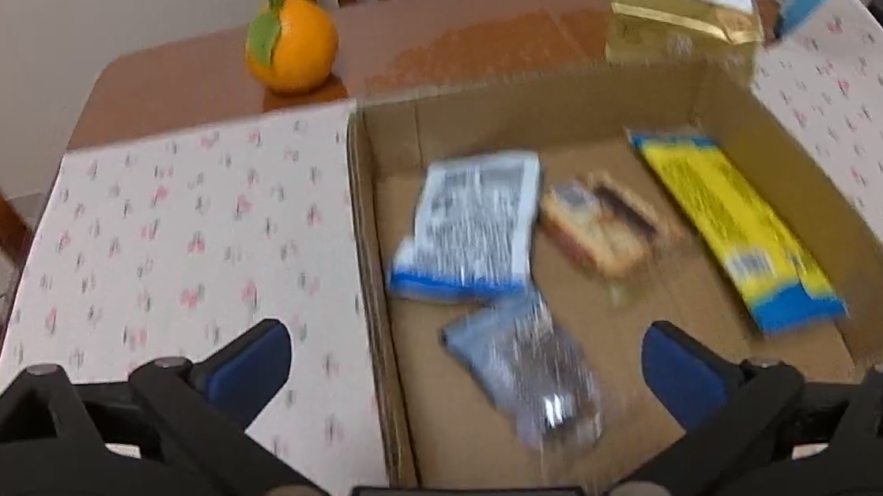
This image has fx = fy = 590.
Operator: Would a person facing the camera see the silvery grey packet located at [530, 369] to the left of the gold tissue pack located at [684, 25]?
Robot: No
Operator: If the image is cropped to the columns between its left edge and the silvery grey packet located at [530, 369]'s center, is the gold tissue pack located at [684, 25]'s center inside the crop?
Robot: No
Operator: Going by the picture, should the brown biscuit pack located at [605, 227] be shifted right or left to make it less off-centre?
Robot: Left
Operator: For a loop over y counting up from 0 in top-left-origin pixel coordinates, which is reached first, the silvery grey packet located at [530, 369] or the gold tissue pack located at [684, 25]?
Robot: The gold tissue pack
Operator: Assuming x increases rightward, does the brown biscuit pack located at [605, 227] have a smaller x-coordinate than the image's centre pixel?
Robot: No
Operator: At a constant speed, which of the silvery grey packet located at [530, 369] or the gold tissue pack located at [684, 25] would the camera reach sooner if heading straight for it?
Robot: The silvery grey packet
